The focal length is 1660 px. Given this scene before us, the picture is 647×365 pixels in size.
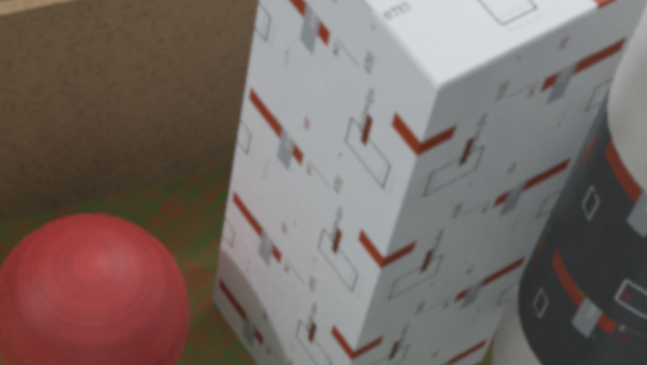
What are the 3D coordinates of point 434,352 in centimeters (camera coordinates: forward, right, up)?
(55.7, 3.7, -5.7)

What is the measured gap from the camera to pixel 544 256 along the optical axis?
53.6 cm

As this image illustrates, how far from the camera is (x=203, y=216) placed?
0.617m

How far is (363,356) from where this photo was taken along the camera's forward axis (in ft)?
1.695

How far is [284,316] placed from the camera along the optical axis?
544 millimetres

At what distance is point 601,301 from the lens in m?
0.509

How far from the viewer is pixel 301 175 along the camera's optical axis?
1.588 feet

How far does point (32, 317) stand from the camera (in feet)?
1.710

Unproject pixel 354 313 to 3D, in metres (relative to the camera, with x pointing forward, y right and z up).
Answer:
(0.494, 0.009, -0.039)

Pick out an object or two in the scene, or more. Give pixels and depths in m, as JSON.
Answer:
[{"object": "box", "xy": [413, 114], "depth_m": 0.412}, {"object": "ball", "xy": [90, 313], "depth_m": 0.518}]

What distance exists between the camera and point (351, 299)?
1.614ft
